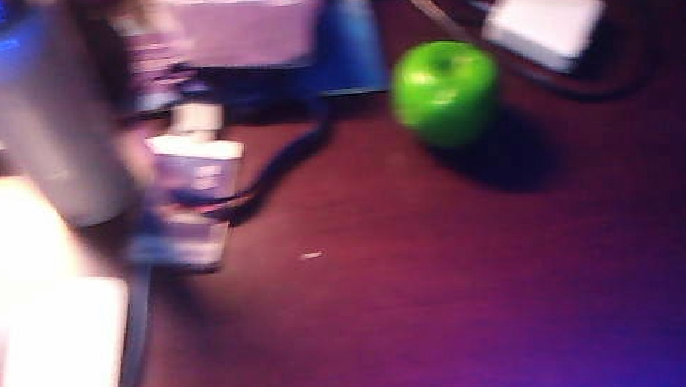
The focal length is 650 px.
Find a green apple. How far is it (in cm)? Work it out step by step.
Position in the image: (445, 82)
Endpoints: (392, 94), (497, 94)
Size in pixels = 497 - 392 = 105 px
Real size ≈ 7.9 cm
Depth = focal length × real size / size in pixels = 650 × 7.9 / 105 = 48.9 cm
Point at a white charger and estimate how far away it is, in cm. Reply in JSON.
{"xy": [541, 17], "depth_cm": 57.2}
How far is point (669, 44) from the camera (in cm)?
61.3
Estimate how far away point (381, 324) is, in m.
0.44
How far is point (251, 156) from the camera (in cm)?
49.7
